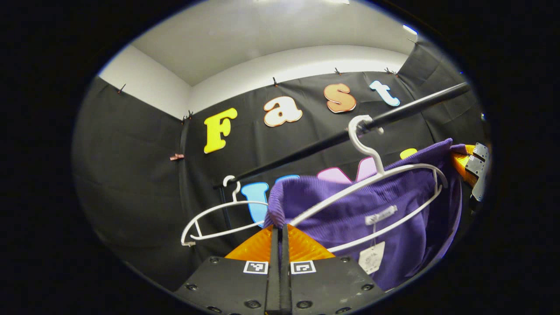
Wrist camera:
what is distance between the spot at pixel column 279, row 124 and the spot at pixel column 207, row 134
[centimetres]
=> 53.2 centimetres
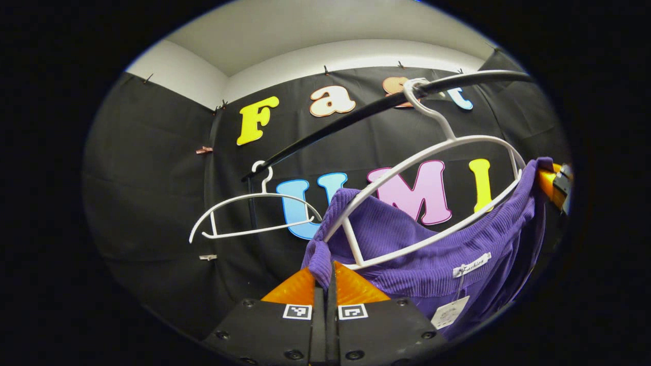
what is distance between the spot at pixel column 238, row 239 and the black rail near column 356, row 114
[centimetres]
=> 89.3 centimetres
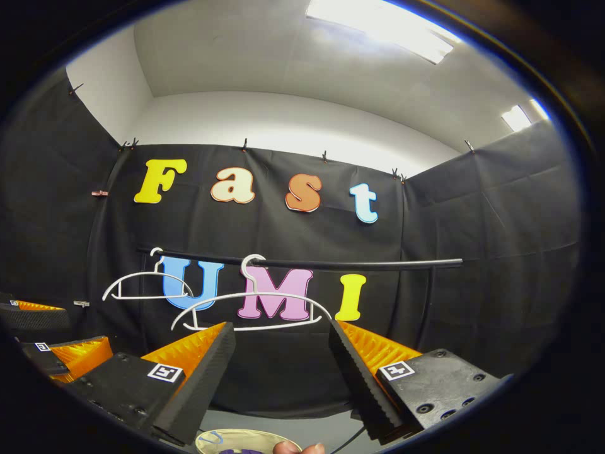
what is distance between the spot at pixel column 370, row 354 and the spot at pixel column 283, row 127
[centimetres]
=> 179.4 centimetres
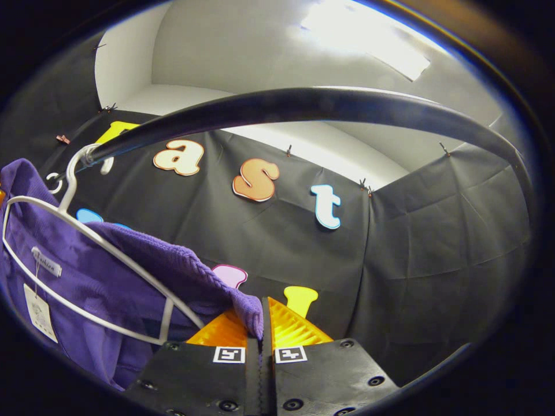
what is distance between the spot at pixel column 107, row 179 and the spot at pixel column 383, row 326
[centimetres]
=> 143.5 centimetres
